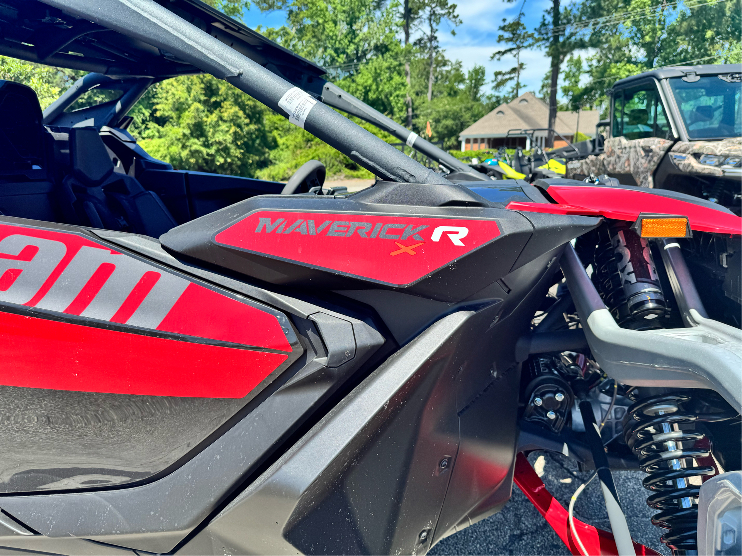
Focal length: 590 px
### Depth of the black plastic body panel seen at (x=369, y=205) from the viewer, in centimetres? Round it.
117 cm

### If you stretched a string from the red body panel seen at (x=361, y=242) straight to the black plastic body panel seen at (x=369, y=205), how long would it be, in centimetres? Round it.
9 cm

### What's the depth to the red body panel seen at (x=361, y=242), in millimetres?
1129 mm

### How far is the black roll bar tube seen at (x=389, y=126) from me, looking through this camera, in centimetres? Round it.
220 cm

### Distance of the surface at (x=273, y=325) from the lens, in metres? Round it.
1.13 m

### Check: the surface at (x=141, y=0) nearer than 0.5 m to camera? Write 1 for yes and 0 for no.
0

